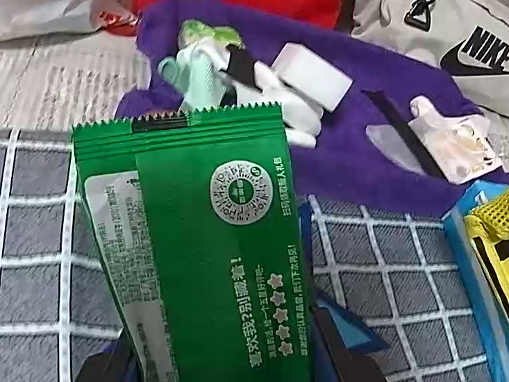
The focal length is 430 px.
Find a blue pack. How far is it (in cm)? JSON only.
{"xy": [491, 332], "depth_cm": 26.0}
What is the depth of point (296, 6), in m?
0.417
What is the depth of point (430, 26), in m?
0.424
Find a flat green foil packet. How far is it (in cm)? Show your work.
Location: (217, 255)
Endpoints: (133, 346), (311, 315)
Size in the image = √((311 − 133)² + (346 − 315)²) = 181 px
Physical size ≈ 4.5 cm
Distance from the camera = focal length × physical size / size in the image = 430 × 4.5 / 181 = 10.7 cm
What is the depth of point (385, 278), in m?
0.283
